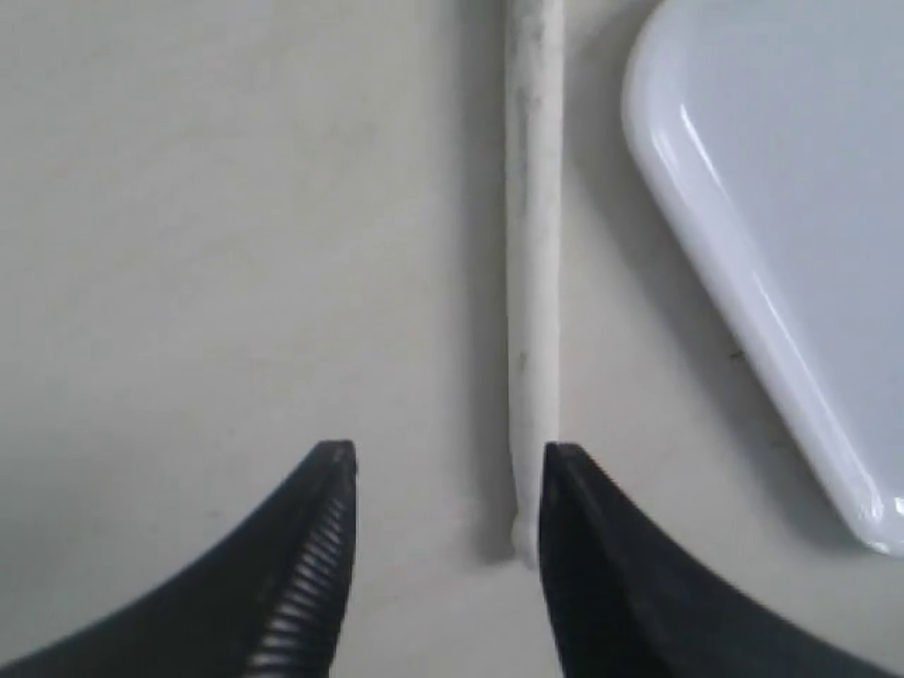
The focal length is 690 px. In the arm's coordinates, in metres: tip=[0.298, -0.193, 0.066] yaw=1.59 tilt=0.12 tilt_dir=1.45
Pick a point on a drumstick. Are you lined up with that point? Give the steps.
Drumstick: pixel (534, 34)
Where the gripper would land: (422, 320)
Error right in the picture ≈ 0.027 m
Error up in the picture ≈ 0.072 m
Picture right, in the arm's axes = (cos(yaw), sin(yaw)) = (cos(1.59), sin(1.59)) = (-0.019, 1.000)
Picture up, in the arm's axes = (-sin(yaw), cos(yaw)) = (-1.000, -0.019)
Move = error right * picture right + error up * picture up = 0.027 * (-0.019, 1.000) + 0.072 * (-1.000, -0.019) = (-0.073, 0.026) m
Goal = tip + move = (0.298, -0.193) + (-0.073, 0.026) = (0.225, -0.167) m
Length of the move = sqrt((-0.073)^2 + 0.026^2) = 0.077 m
Lined up (within 0.02 m)? 0.077 >= 0.02, so no
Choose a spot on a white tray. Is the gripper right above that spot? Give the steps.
White tray: pixel (764, 105)
Where the gripper would land: (422, 320)
Error right in the picture ≈ 0.088 m
Error up in the picture ≈ 0.056 m
Picture right, in the arm's axes = (cos(yaw), sin(yaw)) = (cos(1.59), sin(1.59)) = (-0.019, 1.000)
Picture up, in the arm's axes = (-sin(yaw), cos(yaw)) = (-1.000, -0.019)
Move = error right * picture right + error up * picture up = 0.088 * (-0.019, 1.000) + 0.056 * (-1.000, -0.019) = (-0.058, 0.087) m
Goal = tip + move = (0.298, -0.193) + (-0.058, 0.087) = (0.240, -0.106) m
Length of the move = sqrt((-0.058)^2 + 0.087^2) = 0.105 m
Lined up (within 0.02 m)? 0.105 >= 0.02, so no
